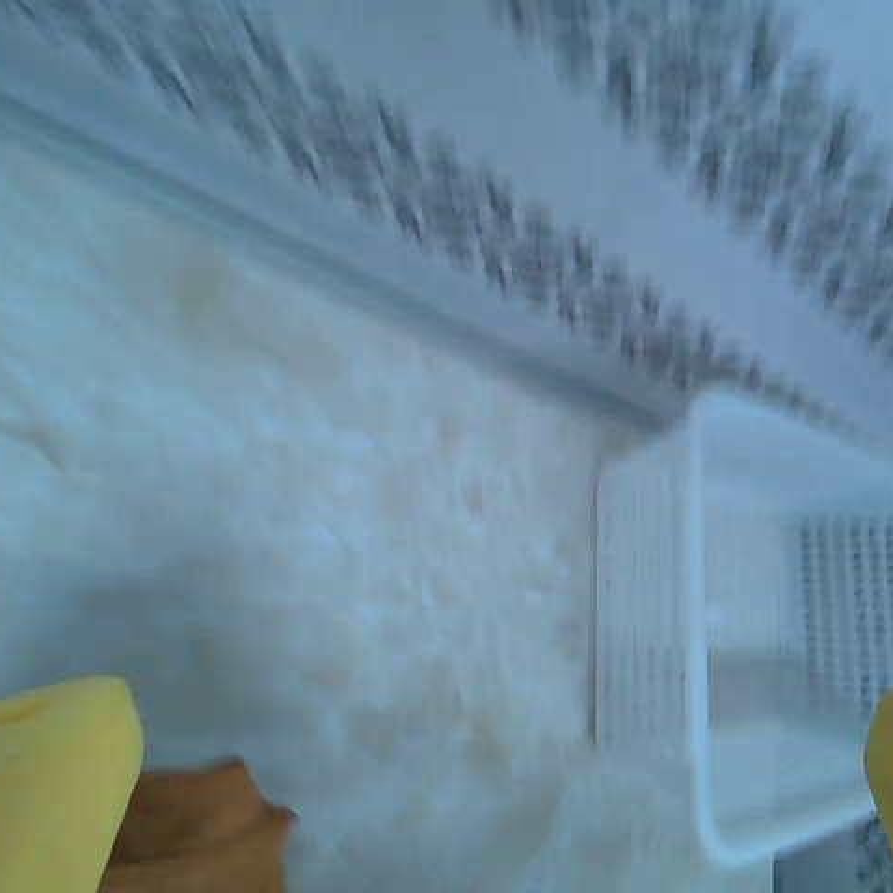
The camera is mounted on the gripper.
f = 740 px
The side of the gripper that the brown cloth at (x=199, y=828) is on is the left.
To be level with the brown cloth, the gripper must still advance 6.8 centimetres.
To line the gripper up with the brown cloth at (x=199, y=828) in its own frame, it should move 8.6 centimetres to the left and 11.4 centimetres down.
